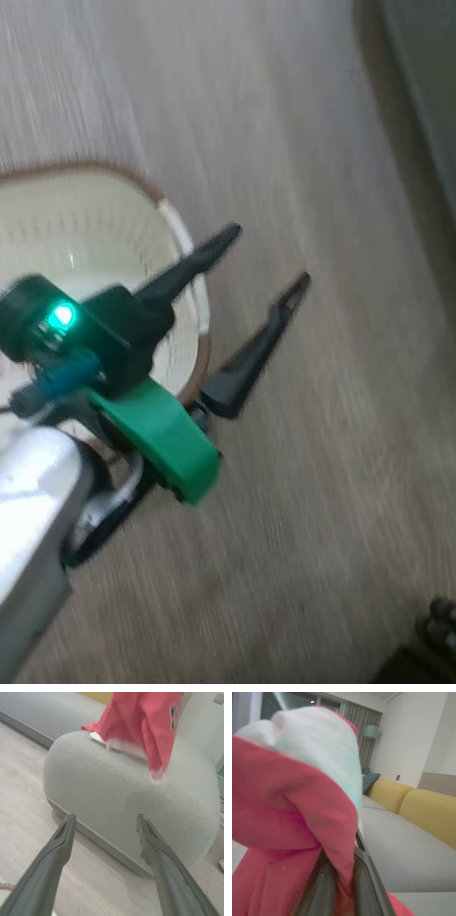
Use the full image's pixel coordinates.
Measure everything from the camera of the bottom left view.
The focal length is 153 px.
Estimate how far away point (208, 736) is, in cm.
148.5
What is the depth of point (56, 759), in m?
0.51
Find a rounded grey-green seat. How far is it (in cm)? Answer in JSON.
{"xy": [114, 783], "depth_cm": 42.8}
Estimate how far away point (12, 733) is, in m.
1.23
